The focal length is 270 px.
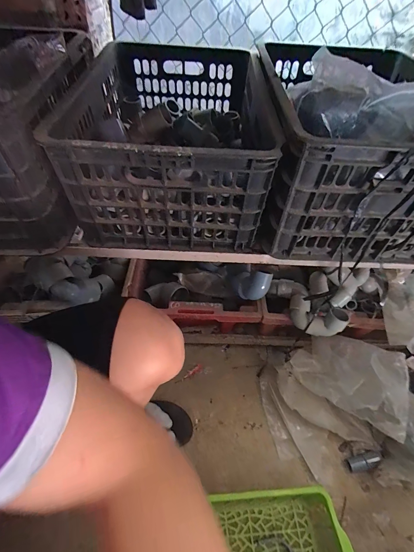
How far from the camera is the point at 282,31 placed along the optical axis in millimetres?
796

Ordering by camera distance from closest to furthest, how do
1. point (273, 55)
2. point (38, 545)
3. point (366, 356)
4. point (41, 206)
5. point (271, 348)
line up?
1. point (41, 206)
2. point (38, 545)
3. point (273, 55)
4. point (366, 356)
5. point (271, 348)

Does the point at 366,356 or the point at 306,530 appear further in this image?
the point at 366,356

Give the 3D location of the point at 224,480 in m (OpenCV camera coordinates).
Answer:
(0.038, 0.443, 0.594)

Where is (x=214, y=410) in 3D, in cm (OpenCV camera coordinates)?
(1.8, 33.4, 67.9)

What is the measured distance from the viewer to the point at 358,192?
0.364 m

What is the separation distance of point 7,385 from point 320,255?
1.466 ft

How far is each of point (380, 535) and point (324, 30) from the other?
4.122 ft

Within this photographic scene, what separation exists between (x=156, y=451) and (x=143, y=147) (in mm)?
305

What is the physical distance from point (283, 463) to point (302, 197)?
0.580 metres

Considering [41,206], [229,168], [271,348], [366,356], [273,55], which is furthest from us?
[271,348]

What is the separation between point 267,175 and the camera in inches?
14.30

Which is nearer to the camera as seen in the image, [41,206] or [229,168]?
[229,168]

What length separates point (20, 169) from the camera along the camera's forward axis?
0.341 m

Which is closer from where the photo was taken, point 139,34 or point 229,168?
point 229,168

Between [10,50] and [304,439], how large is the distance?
0.930 m

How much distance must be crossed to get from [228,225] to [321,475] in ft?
1.907

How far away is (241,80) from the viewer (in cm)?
63.8

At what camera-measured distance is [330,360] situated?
671mm

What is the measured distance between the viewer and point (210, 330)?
755 mm

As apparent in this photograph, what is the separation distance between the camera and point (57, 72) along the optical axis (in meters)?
0.427

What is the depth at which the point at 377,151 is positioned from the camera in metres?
0.322

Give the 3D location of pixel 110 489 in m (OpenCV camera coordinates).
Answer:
(-0.054, 0.121, 0.155)
